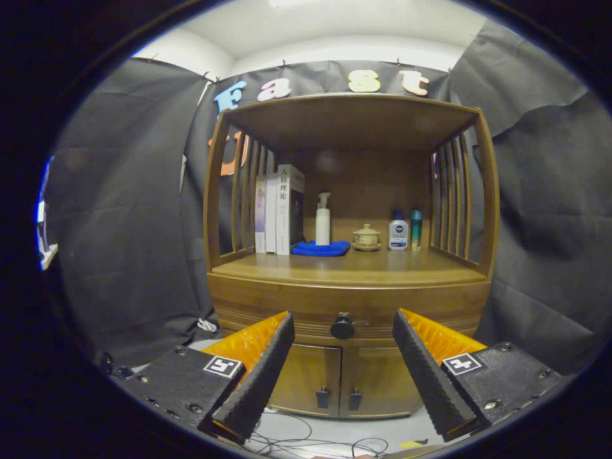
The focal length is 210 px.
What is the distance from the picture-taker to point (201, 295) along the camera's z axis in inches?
41.25

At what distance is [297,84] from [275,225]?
114.1 centimetres

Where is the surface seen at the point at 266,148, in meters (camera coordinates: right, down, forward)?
(-0.137, -0.292, 0.597)

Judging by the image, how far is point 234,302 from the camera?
35.1cm

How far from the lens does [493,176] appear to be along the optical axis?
24.1 centimetres

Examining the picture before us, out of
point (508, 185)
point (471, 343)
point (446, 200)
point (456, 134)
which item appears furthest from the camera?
point (508, 185)

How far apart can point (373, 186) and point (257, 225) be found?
38.4 cm

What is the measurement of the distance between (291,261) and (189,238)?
87.6 centimetres

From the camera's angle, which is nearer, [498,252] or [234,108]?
[234,108]

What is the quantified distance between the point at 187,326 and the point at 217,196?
3.254 ft

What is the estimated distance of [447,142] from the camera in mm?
421

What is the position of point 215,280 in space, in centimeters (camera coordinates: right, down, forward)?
(-17.9, 11.0, 35.8)

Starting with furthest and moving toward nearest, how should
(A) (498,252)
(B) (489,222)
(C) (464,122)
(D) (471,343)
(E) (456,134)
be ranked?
(A) (498,252), (E) (456,134), (C) (464,122), (B) (489,222), (D) (471,343)

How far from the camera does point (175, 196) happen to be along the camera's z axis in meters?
0.917

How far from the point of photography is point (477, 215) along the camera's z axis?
2.379 feet

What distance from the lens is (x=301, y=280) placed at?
338 millimetres

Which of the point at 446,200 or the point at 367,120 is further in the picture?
the point at 446,200

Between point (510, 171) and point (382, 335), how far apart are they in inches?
37.51

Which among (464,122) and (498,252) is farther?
(498,252)

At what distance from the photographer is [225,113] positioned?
369mm

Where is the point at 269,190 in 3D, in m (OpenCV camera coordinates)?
(-0.099, -0.117, 0.536)

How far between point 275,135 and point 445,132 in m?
0.461

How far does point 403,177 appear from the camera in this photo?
599 mm
